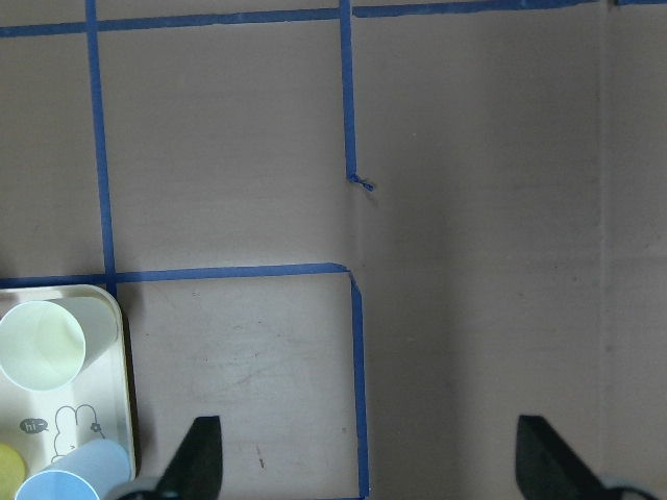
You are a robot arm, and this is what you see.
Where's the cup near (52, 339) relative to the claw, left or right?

Left, that's it.

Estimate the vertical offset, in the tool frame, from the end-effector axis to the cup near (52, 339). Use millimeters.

Go 64 mm down.

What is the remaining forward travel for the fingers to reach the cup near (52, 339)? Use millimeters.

It's 309 mm.

